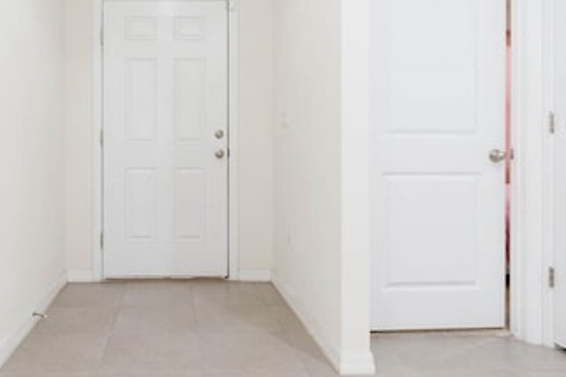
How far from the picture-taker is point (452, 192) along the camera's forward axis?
297 centimetres

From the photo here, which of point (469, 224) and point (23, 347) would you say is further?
point (469, 224)

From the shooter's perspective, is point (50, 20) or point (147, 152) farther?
point (147, 152)

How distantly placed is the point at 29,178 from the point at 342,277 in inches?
63.6

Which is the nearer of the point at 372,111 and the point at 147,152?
the point at 372,111

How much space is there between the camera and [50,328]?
8.84 feet

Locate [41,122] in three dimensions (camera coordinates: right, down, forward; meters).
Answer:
(-1.37, -0.37, 2.89)

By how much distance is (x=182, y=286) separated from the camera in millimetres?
3703

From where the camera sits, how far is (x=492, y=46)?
2949 millimetres

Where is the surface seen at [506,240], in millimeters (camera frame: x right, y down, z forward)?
(1089, 249, 3071)

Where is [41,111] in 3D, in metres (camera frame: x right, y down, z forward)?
(-1.37, -0.43, 2.87)

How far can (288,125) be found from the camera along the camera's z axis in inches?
133

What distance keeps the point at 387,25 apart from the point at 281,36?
0.94 meters

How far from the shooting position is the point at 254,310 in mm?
3230

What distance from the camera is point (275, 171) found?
12.5ft

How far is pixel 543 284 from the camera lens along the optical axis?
2.94 m

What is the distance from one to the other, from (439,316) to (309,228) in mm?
775

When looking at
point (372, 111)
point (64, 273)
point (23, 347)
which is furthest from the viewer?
point (64, 273)

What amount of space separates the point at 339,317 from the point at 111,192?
78.8 inches

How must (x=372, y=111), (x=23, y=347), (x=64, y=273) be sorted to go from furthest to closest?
(x=64, y=273)
(x=372, y=111)
(x=23, y=347)

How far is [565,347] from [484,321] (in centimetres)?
35

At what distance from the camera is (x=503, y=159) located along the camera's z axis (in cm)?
300

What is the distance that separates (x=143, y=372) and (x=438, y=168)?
68.3 inches
